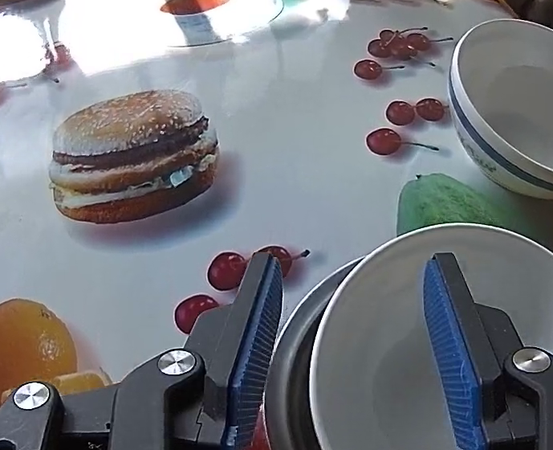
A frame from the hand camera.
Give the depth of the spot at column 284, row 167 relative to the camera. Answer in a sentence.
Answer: It's about 258 millimetres away.
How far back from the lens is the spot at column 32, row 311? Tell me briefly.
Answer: Somewhere near 212 millimetres.
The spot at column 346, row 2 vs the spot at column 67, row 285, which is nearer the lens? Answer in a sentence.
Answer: The spot at column 67, row 285 is nearer the lens.
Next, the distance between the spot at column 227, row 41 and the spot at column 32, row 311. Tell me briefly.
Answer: approx 201 millimetres
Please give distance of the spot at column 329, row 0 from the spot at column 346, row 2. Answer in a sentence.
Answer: I'd say 13 millimetres.
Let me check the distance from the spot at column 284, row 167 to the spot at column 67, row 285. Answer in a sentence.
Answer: I'd say 126 millimetres.
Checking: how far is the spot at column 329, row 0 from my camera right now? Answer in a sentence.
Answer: I'd estimate 329 millimetres.
